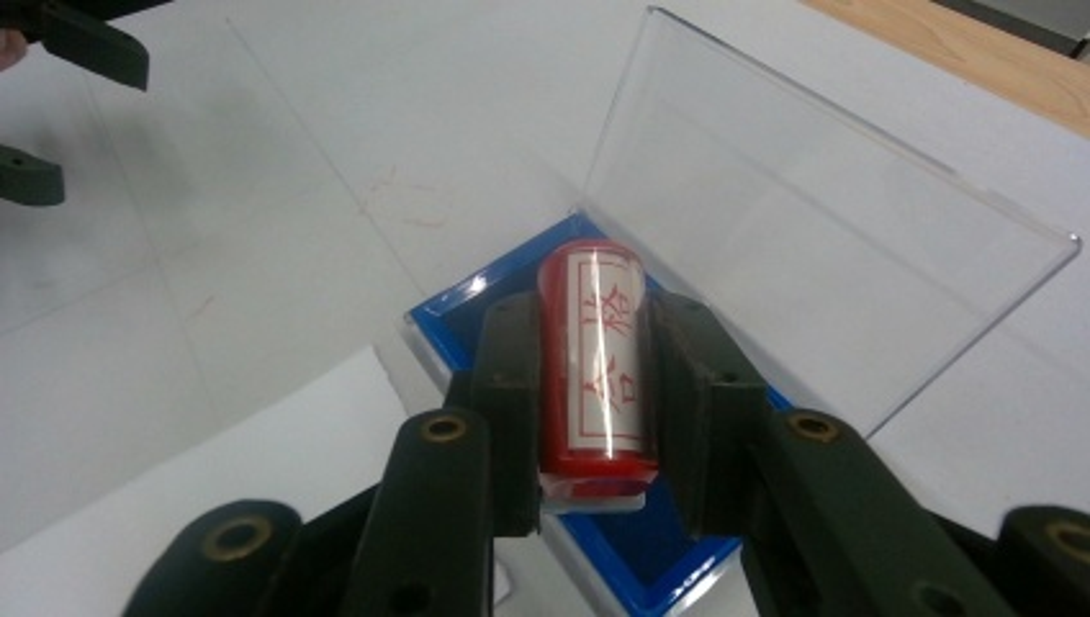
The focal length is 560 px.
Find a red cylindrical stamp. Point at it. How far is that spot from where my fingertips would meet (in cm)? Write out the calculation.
Where the fingertips would meet: pixel (588, 340), depth ≈ 11.2 cm
Red cylindrical stamp: pixel (592, 289), depth ≈ 9.5 cm
Forward = object depth − fingertip depth = 9.5 − 11.2 = -1.7 cm
Right of the fingertips ≈ -0.1 cm
Down from the fingertips ≈ -1.0 cm
Straight-line distance = √(forward² + right² + down²) = √((-1.7)² + (-0.1)² + (-1.0)²) = 2.0 cm
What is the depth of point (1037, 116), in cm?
27.7
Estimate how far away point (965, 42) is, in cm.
34.2
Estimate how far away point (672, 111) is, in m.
0.204
